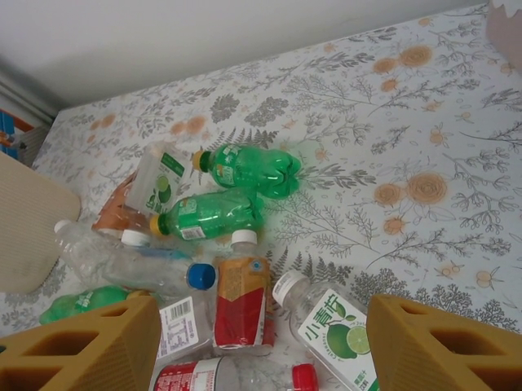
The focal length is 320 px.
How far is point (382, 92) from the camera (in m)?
0.43
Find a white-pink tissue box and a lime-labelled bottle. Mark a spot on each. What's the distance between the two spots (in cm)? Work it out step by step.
White-pink tissue box: at (504, 16), depth: about 34.8 cm
Lime-labelled bottle: at (236, 166), depth: about 40.4 cm
Gap in the image plane: about 33.6 cm
Depth gap = 40.4 - 34.8 = 5.6 cm
Straight-line distance = sqrt(gap in the image plane^2 + depth gap^2) = sqrt(33.6^2 + 5.6^2) = 34.1 cm
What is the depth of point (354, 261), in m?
0.35
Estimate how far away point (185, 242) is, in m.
0.46
